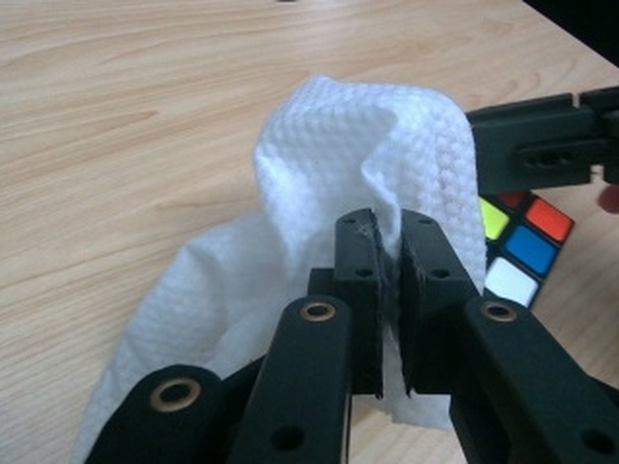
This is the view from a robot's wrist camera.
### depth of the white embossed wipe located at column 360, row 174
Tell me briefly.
About 8.6 centimetres.

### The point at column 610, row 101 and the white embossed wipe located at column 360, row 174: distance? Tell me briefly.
It comes to 11.4 centimetres.

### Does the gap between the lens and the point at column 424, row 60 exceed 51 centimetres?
Nope.

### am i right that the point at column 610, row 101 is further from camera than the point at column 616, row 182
Yep.

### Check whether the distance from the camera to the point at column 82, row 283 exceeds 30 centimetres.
Nope.

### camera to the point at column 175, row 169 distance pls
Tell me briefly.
The point at column 175, row 169 sits about 20.0 centimetres away.

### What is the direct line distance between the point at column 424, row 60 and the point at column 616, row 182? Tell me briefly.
Around 21.2 centimetres.

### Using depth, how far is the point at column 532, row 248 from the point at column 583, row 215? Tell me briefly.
Approximately 13.2 centimetres.

